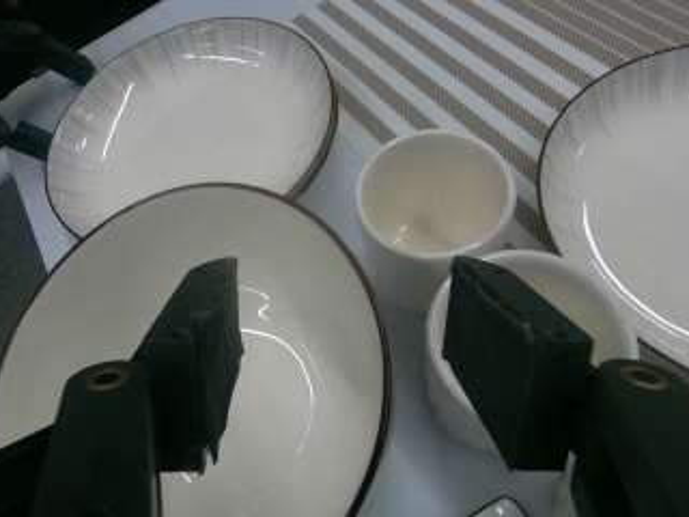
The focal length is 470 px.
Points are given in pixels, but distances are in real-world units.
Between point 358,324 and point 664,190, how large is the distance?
189mm

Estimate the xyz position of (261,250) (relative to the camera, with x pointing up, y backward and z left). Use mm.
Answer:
(3, -163, 29)

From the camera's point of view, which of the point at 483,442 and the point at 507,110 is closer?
the point at 483,442

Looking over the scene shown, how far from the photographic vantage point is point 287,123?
29.0cm

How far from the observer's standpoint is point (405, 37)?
1.085ft

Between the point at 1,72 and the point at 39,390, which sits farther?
the point at 1,72

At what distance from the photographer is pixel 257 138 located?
0.961 ft

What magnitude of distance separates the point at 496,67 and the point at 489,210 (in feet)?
0.478

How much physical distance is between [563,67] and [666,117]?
67 mm

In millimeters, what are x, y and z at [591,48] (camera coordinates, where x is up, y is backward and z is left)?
(129, -302, -151)

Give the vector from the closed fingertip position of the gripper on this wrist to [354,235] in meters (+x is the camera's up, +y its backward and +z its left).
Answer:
(0.019, -0.149, -0.007)

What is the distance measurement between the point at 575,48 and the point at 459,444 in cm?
25.0

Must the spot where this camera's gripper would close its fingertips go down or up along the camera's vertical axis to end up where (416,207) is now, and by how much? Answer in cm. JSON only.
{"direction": "up", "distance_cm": 3.2}

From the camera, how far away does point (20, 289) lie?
3.418 ft

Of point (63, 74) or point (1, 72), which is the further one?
point (63, 74)

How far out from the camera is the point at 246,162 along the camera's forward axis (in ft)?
0.937

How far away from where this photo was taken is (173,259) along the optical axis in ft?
0.540

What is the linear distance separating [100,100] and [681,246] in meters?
0.345

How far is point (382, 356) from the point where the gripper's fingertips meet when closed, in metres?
0.040

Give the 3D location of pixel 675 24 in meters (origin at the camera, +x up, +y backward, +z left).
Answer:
(0.141, -0.301, -0.198)

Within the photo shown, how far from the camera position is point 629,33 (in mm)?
303

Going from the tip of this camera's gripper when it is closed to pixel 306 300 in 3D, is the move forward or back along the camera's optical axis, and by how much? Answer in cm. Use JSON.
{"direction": "forward", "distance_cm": 5.8}

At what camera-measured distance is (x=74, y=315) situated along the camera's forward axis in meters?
0.156

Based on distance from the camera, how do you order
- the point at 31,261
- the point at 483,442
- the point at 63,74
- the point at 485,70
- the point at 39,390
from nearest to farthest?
the point at 39,390, the point at 483,442, the point at 485,70, the point at 63,74, the point at 31,261

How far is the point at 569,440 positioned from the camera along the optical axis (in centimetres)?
7.6

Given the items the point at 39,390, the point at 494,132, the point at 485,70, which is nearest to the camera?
the point at 39,390

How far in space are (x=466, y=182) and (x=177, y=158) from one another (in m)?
0.187
